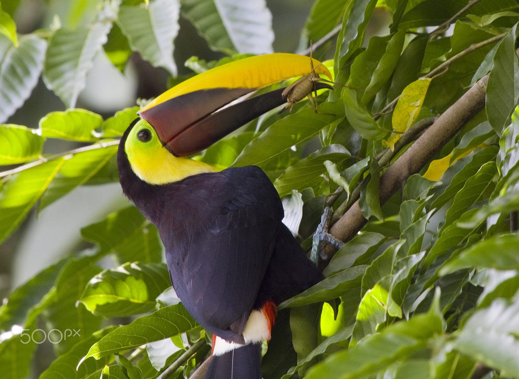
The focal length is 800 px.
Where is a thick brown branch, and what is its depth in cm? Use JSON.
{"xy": [417, 155], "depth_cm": 70.0}
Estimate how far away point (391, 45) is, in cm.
74.1
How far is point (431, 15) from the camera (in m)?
0.777
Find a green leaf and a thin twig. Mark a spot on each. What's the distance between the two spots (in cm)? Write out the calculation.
Green leaf: at (144, 331), depth ~ 71.4 cm
Thin twig: at (440, 68), depth ~ 73.0 cm
Difference across the image ~ 35.9 cm
Depth difference = 73.0 - 71.4 = 1.6 cm
Distance = sqrt(difference across the image**2 + depth difference**2) = sqrt(35.9**2 + 1.6**2) = 35.9 cm
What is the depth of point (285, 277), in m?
0.787
